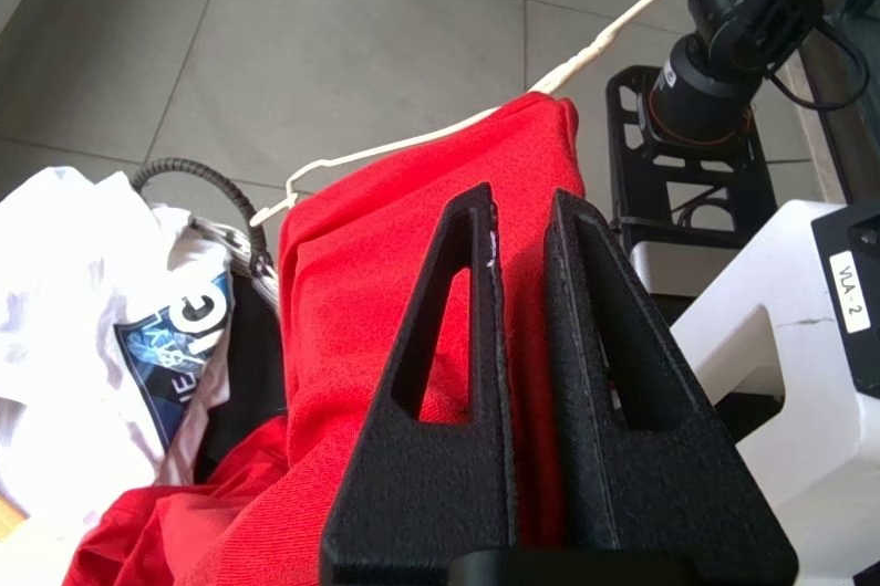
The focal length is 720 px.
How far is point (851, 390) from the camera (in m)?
0.307
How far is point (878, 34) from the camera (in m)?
1.623
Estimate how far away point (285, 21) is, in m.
1.333
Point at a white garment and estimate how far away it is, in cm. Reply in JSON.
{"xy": [88, 346], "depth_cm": 57.5}
